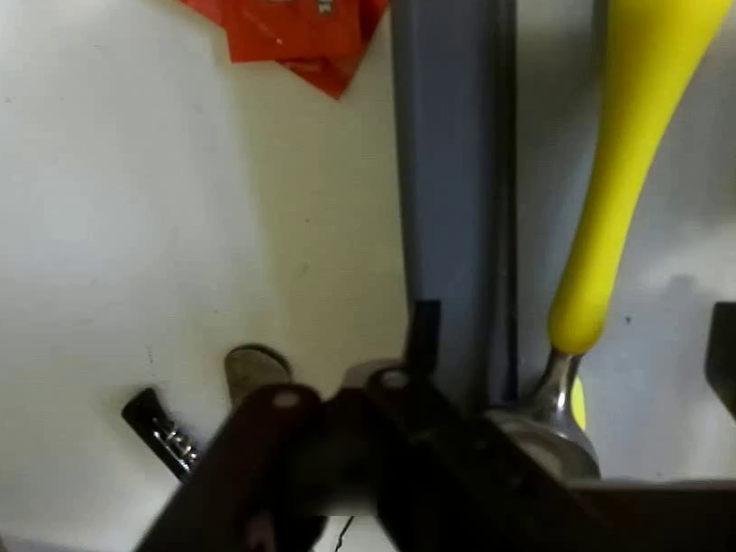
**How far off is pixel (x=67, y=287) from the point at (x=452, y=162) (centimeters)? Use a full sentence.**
The point at (x=452, y=162) and pixel (x=67, y=287) sit about 19.3 centimeters from each other.

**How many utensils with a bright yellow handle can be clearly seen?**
One

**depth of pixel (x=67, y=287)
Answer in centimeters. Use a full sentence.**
Pixel (x=67, y=287) is at a depth of 29.0 centimeters.

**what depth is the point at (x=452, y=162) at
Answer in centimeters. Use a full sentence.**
The point at (x=452, y=162) sits 16.4 centimeters from the camera.

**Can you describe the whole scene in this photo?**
A dark gripper reaches in from the bottom over a pale surface that looks like the inside of a drawer or tray. A grey divider-like strip runs down the middle, with a yellow-handled metal utensil to its right. Red packets lie at the top, and the ends of a couple of other items show at the lower left.

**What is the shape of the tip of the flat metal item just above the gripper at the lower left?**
Rounded

